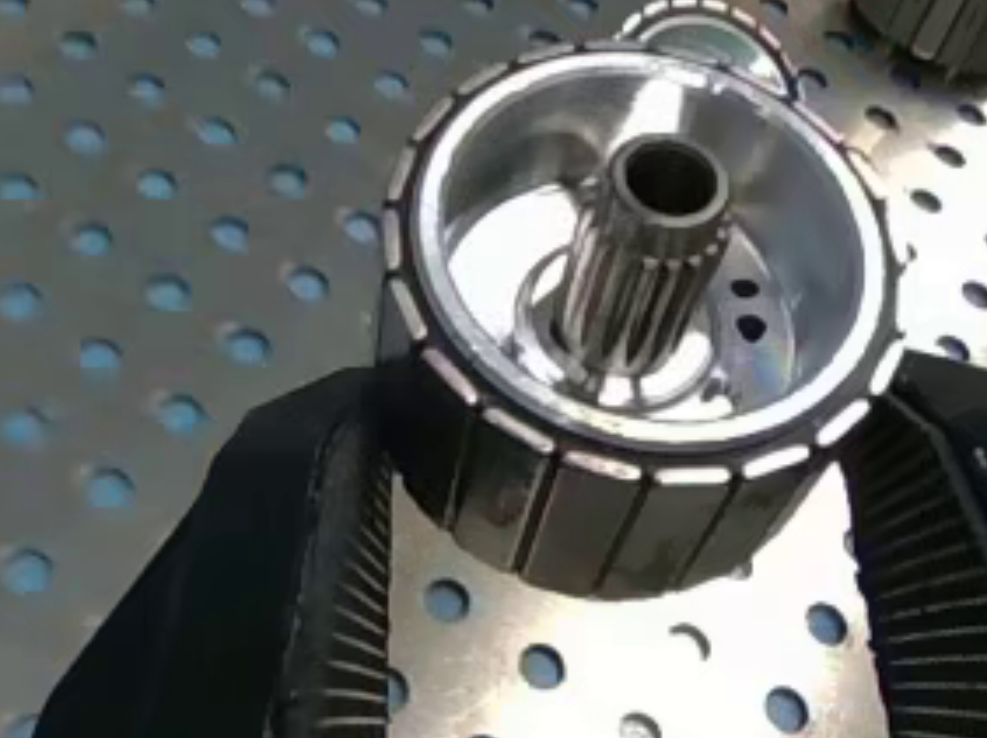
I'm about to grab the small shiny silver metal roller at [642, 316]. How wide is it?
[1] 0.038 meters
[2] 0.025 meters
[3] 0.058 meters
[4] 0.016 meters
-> [1]
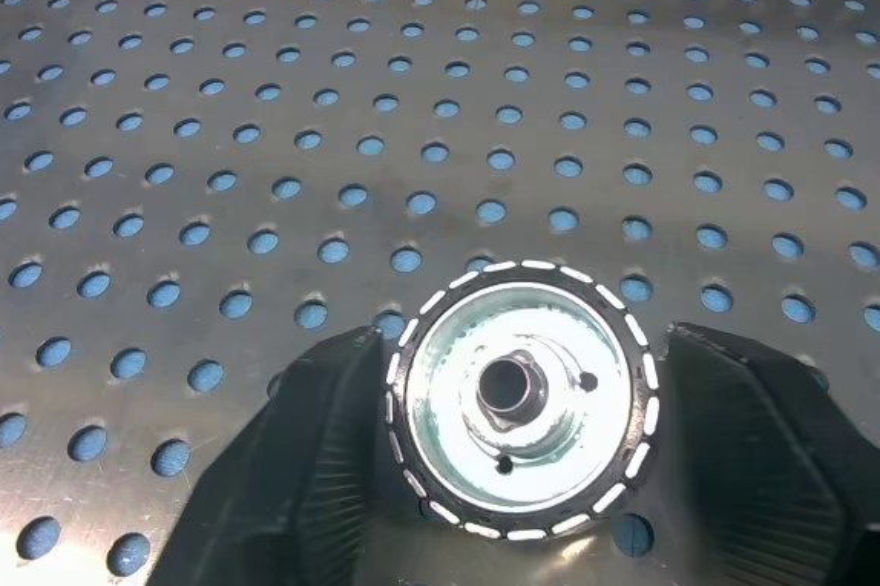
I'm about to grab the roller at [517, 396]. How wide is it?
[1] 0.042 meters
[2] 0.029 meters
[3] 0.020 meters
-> [1]
